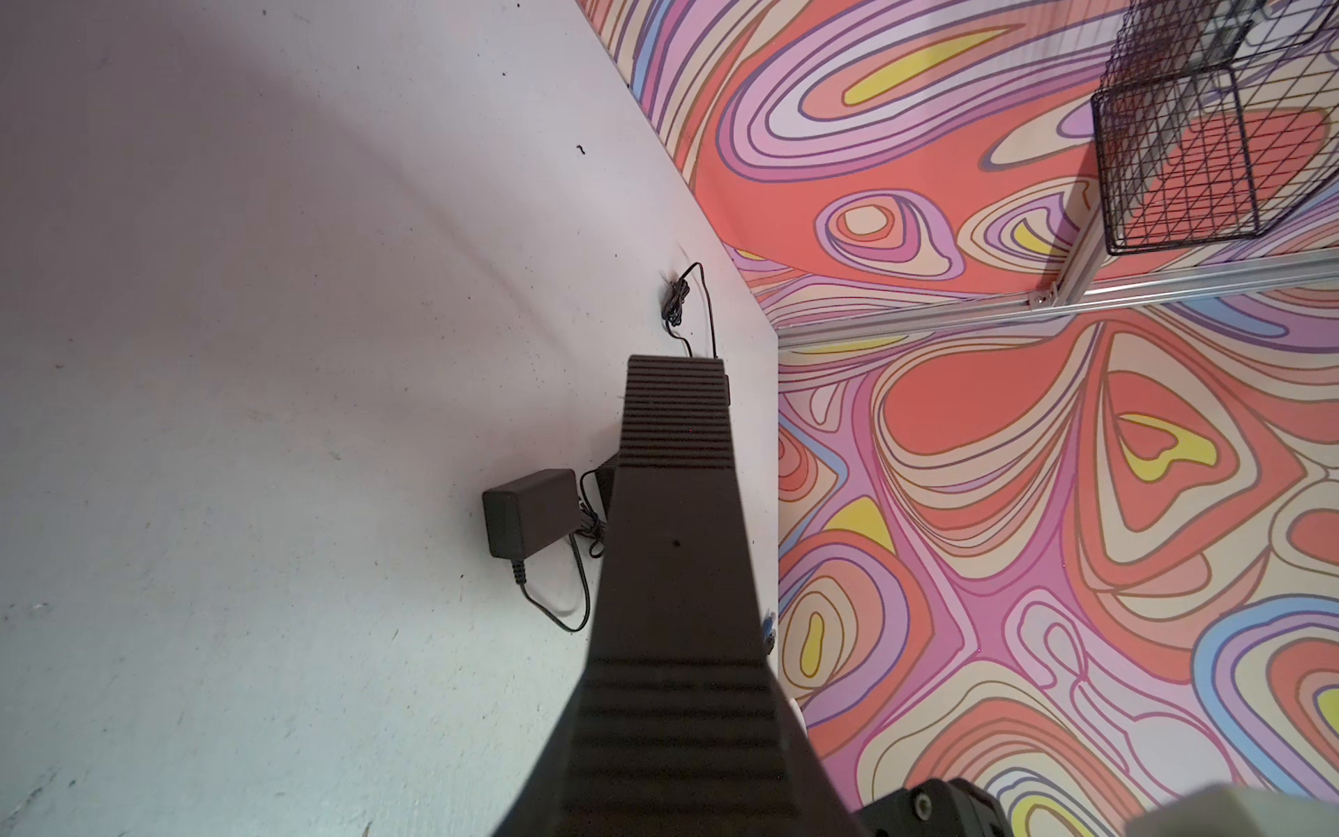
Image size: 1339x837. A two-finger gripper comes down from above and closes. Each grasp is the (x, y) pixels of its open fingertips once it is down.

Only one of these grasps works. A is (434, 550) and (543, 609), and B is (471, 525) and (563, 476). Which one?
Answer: B

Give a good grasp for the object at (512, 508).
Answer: [[520, 605], [537, 448]]

